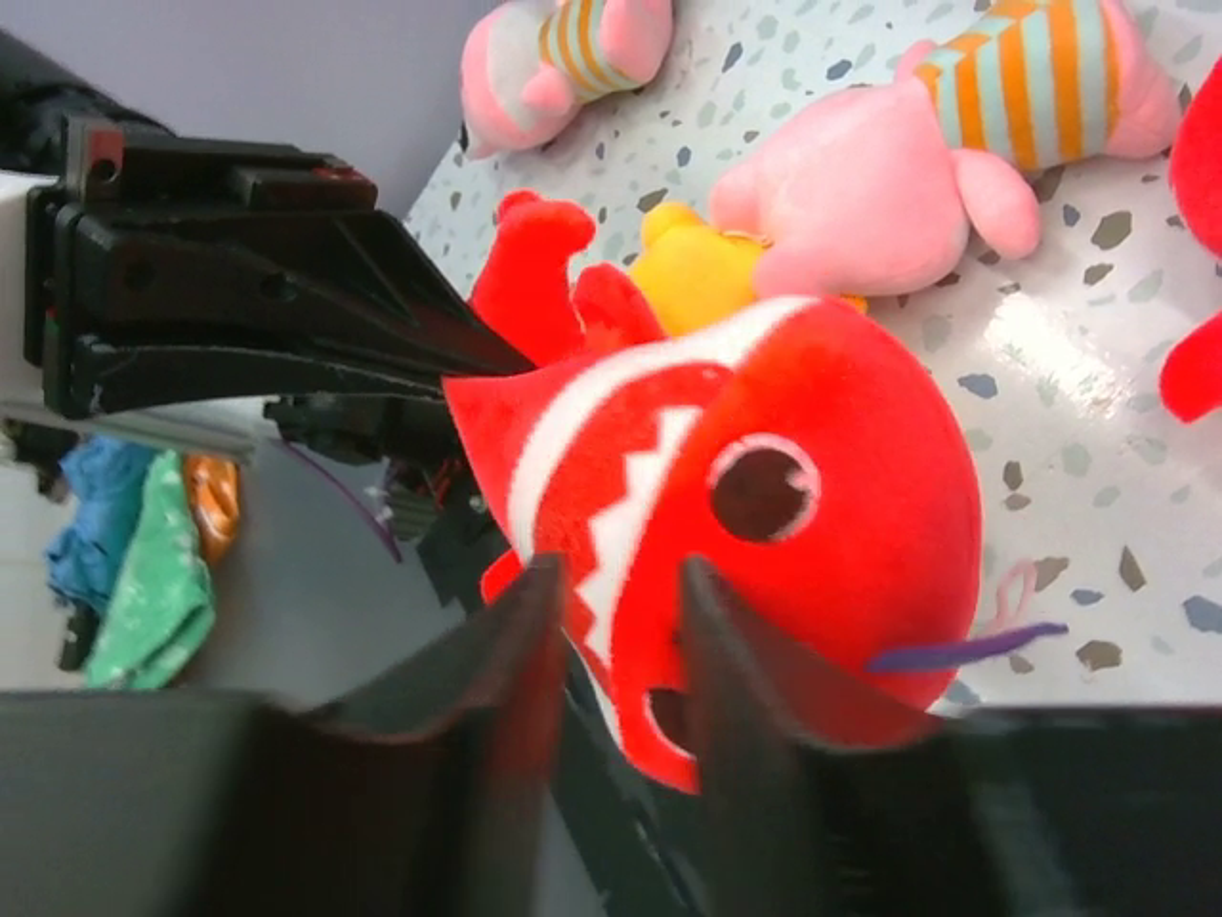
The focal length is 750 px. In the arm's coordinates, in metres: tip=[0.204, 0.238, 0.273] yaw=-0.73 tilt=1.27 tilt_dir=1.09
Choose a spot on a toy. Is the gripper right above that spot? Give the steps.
Toy: pixel (867, 191)
Spot straight below the gripper: (655, 568)
Gap right in the picture ≈ 0.001 m
Gap up in the picture ≈ 0.191 m
Picture right, in the arm's axes = (cos(yaw), sin(yaw)) = (cos(-0.73), sin(-0.73)) = (0.745, -0.667)
Picture up, in the arm's axes = (-sin(yaw), cos(yaw)) = (0.667, 0.745)
Move = gap right · picture right + gap up · picture up = 0.001 · (0.745, -0.667) + 0.191 · (0.667, 0.745) = (0.128, 0.142) m
Target = tip + move = (0.204, 0.238) + (0.128, 0.142) = (0.332, 0.380) m
Length of the move = √(0.128² + 0.142²) = 0.191 m
Lined up (within 0.02 m)? 0.191 ≥ 0.02, so no
